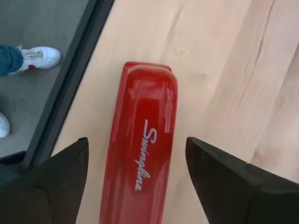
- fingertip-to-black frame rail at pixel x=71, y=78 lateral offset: Left 5.0 centimeters
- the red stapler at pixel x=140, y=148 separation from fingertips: 0.5 centimeters
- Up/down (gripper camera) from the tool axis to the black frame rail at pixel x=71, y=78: Up
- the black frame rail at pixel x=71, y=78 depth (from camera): 16.5 centimeters
